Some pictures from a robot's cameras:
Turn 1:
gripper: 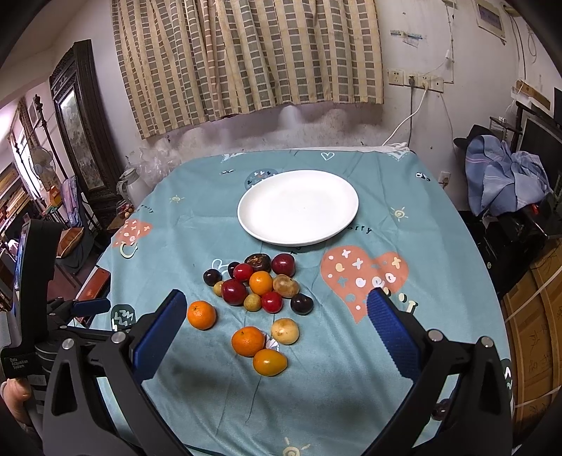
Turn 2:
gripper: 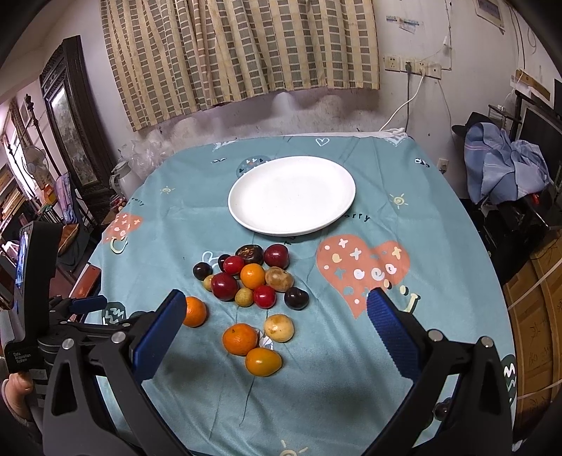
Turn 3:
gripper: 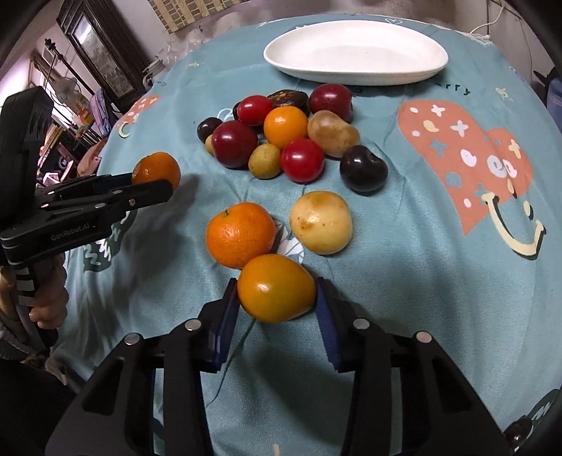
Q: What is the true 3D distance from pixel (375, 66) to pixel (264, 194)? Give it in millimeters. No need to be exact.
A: Straight line: 221 mm.
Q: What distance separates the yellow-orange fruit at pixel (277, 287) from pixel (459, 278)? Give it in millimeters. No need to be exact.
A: Just about 110 mm.
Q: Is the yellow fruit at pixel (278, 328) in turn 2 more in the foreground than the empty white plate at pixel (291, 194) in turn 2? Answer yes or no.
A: Yes.
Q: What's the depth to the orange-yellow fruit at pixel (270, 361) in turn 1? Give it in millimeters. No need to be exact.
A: Looks like 226 mm.
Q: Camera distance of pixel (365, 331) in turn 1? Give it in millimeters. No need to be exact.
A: The depth is 257 mm.
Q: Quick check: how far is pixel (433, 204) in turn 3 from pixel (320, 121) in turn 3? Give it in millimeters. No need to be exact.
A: Around 97 mm.
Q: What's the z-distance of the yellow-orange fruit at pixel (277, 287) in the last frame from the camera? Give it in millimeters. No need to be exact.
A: The depth is 99 mm.
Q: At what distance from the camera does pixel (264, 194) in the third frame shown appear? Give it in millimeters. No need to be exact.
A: Around 160 mm.
